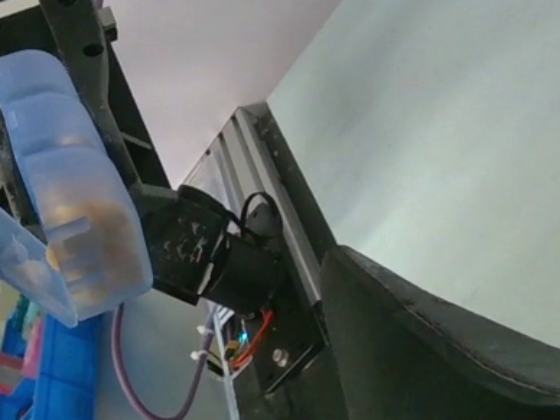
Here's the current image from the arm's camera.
In the real scene, the surface at (335, 59) and the surface at (101, 325) are separated by 19.5 inches, point to point.
In the real scene, the surface at (540, 81) and the surface at (16, 400) are separated by 31.7 inches, point to point.
In the real scene, the surface at (188, 283) and the surface at (103, 36) are separated by 11.4 inches, point to point.
